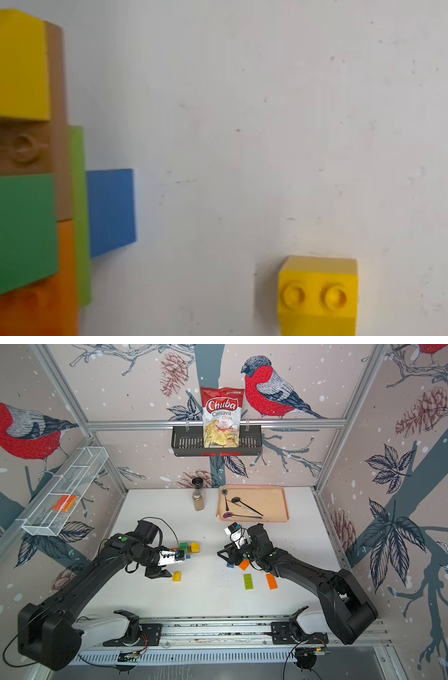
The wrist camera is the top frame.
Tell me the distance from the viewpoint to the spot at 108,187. 8.3 inches
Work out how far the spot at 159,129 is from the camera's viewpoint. 8.9 inches
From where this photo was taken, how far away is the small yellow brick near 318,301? 7.0 inches
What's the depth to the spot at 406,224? 7.7 inches
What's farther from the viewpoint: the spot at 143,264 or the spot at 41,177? The spot at 143,264
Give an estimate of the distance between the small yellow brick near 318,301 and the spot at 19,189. 4.2 inches
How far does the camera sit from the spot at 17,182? 6.2 inches
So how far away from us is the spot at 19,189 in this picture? 6.2 inches
